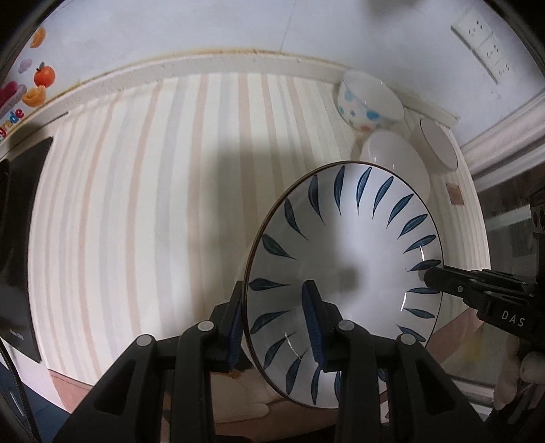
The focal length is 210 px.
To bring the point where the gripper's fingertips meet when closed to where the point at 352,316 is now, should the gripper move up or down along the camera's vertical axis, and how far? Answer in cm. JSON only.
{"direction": "down", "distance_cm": 3.4}

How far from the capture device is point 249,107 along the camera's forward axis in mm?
262

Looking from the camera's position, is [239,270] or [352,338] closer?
[352,338]

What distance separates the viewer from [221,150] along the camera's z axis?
23.8cm

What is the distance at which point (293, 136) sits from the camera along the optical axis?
10.38 inches

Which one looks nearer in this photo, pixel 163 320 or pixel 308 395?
pixel 308 395

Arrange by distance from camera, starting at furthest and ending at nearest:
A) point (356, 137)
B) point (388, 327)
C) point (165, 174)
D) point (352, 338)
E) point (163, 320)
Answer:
point (356, 137)
point (165, 174)
point (163, 320)
point (388, 327)
point (352, 338)

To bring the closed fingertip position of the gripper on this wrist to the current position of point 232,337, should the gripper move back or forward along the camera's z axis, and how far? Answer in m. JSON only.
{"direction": "back", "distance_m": 0.058}

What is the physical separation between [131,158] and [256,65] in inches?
9.77

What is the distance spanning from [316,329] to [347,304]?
9.1 cm

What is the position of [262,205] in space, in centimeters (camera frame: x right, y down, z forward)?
(-1.2, -2.8, 23.2)

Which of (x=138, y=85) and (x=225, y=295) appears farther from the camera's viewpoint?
(x=138, y=85)

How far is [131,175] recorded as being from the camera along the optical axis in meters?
0.208

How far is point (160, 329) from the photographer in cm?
17.9

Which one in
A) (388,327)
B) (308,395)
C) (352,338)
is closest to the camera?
(352,338)

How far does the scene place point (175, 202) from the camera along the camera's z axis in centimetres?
21.3

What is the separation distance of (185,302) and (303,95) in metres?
0.341

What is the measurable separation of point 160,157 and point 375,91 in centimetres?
33.8

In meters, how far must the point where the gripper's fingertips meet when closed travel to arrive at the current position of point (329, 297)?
0.049

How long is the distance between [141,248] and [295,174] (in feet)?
0.657

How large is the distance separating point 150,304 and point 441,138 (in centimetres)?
51.2

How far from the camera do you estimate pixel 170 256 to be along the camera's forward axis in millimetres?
199

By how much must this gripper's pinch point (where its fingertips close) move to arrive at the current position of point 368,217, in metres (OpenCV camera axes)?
(0.076, -0.045, 0.024)

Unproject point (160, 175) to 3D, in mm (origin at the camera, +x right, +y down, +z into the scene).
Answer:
(-136, -66, 216)

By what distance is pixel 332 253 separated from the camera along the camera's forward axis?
0.500 feet

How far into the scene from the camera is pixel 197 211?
21.6 cm

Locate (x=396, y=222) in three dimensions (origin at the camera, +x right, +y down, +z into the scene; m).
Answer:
(0.102, -0.007, 0.152)
